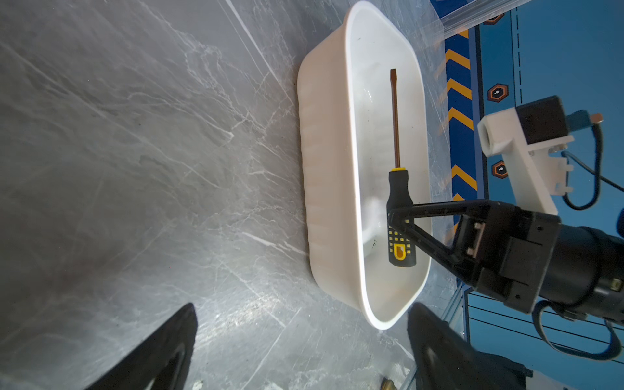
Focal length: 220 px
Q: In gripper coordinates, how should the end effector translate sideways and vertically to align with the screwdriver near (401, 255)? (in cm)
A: right by 9.9 centimetres, down by 6.5 centimetres
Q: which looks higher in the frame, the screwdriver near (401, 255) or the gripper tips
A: the screwdriver near (401, 255)
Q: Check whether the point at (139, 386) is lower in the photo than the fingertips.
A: yes
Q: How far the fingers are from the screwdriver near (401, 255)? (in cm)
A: 16.0 centimetres
